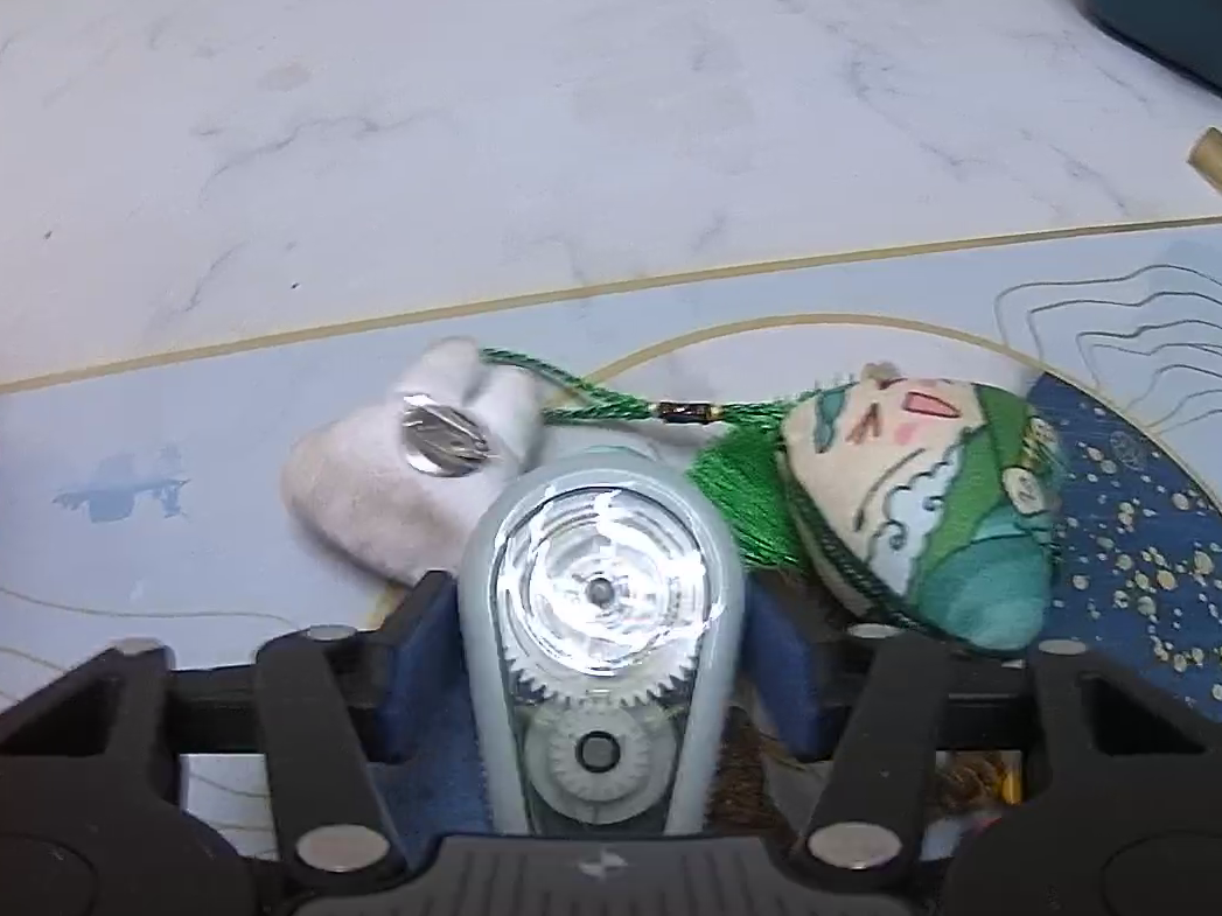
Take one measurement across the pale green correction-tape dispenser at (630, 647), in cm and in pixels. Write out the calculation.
Real size ≈ 4.2 cm
Edge pixels: (465, 647), (739, 647)
Apparent size = 739 − 465 = 274 px
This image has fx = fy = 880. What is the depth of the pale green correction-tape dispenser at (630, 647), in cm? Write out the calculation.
Depth = focal length × real size / apparent size = 880 × 4.2 / 274 = 13.5 cm
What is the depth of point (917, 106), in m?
0.315
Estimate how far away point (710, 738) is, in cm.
12.4
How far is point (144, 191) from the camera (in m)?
0.255
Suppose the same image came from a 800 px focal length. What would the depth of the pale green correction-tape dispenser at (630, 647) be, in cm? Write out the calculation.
Depth = focal length × real size / apparent size = 800 × 4.2 / 274 = 12.3 cm
